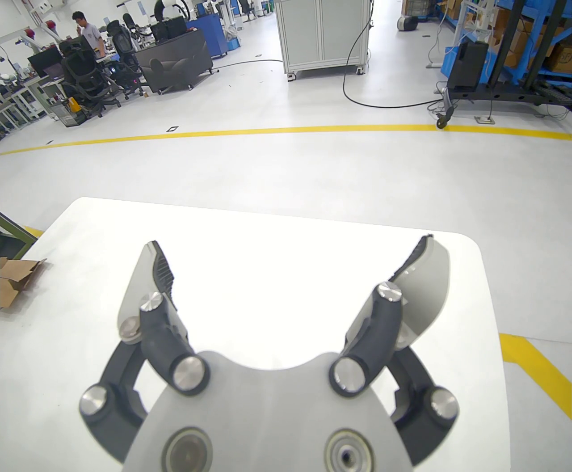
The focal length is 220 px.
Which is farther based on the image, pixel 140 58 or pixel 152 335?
pixel 140 58

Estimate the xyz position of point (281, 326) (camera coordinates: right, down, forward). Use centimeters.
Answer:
(0.6, 14.2, 31.0)

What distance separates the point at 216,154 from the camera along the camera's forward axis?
171.6cm

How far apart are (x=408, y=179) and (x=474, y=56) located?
3.481ft

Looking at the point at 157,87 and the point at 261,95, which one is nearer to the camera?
the point at 261,95

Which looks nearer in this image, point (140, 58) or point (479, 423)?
point (479, 423)

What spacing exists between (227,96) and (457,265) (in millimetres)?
2874

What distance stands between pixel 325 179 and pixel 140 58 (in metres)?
3.067

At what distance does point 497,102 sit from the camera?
1.557 metres

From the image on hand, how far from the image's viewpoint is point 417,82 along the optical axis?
199.8cm

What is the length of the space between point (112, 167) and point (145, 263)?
2391 mm

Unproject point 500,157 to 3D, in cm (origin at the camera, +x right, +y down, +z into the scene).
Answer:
(139.5, -44.6, 119.2)

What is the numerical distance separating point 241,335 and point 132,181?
186.2cm

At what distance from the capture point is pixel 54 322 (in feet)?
1.269

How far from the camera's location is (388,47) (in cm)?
284.4

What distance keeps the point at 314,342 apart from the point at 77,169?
2.829m

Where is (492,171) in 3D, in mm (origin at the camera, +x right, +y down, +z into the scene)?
(1272, -340, 1142)

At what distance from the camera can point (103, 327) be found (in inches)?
14.28

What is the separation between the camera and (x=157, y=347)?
6.3 cm

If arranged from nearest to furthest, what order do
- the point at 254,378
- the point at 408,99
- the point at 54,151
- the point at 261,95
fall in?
1. the point at 254,378
2. the point at 408,99
3. the point at 261,95
4. the point at 54,151

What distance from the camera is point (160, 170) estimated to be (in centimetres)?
172.2

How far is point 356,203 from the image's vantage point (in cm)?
116.5

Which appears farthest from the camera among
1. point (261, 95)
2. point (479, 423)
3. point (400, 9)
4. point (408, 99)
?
point (400, 9)
